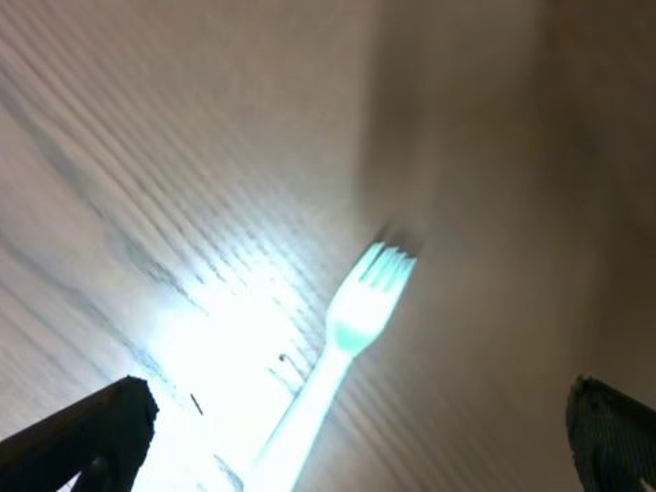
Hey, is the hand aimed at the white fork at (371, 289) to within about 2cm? No
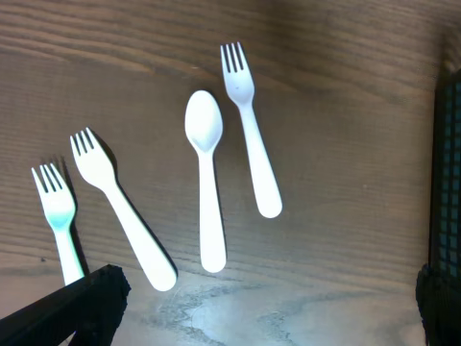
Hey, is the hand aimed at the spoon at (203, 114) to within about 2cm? No
